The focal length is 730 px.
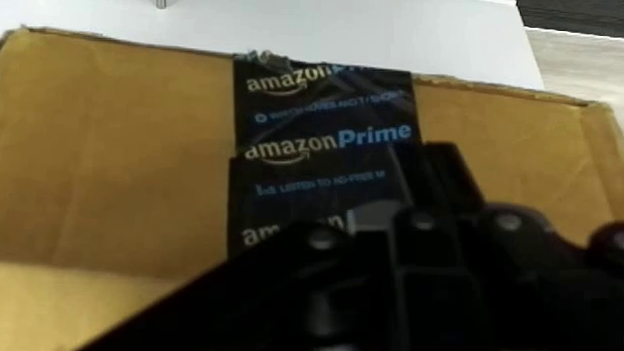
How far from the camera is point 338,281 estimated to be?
0.390 ft

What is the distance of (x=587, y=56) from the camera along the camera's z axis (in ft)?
4.710

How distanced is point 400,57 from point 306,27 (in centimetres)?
8.7

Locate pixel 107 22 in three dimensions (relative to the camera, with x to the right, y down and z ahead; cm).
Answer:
(-17.1, -12.8, 59.7)

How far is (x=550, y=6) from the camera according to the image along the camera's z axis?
1.357 metres

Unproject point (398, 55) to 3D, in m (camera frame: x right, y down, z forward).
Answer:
(0.075, -0.104, 0.625)

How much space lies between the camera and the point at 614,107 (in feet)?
5.036

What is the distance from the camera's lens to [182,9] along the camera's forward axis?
24.64 inches

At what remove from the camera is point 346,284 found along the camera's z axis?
0.397ft

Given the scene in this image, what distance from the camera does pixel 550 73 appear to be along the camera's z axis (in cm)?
146.7

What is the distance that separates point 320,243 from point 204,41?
505 millimetres

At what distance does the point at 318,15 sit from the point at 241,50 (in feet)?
0.272

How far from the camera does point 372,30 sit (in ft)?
2.115

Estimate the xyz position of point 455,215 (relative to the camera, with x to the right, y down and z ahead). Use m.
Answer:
(0.026, 0.007, 0.136)

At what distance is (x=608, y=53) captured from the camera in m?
1.433
